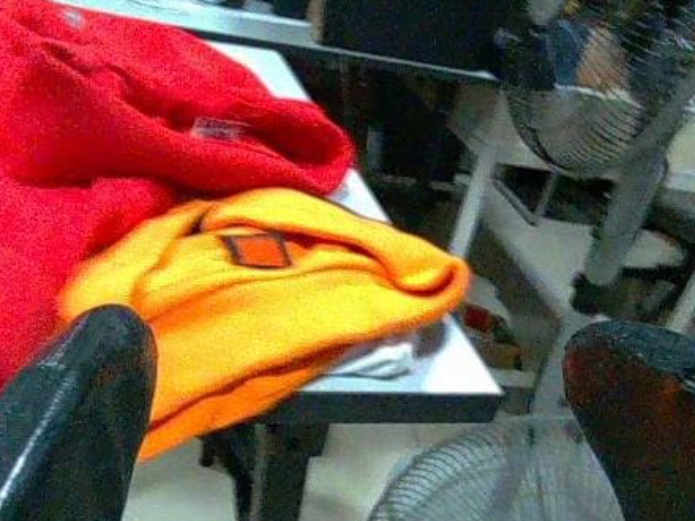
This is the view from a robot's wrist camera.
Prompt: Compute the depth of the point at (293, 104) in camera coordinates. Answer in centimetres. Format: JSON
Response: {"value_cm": 40.1}

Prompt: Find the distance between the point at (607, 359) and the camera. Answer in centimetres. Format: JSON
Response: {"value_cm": 9.2}

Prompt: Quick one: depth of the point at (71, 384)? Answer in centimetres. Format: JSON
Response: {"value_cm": 6.9}

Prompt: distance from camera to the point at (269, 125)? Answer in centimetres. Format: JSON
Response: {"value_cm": 39.1}

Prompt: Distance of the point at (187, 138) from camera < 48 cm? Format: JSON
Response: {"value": true}

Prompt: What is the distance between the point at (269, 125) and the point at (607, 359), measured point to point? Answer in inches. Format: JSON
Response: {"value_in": 12.8}

